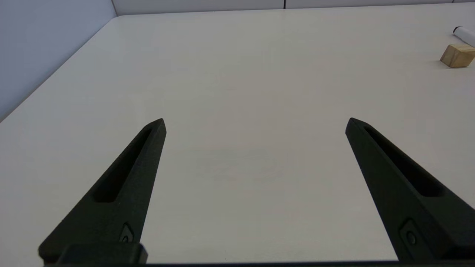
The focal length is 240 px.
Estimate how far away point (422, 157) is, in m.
0.22
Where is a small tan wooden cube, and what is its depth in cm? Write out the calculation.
Position in the image: (459, 54)
Opposite edges: (457, 43), (457, 67)
Span in pixels = 67 - 43 = 24 px
Real span: about 3.3 cm
Depth = focal length * real span / span in pixels = 240 * 3.3 / 24 = 33.0 cm
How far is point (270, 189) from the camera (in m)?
0.20
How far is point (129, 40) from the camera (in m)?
0.46
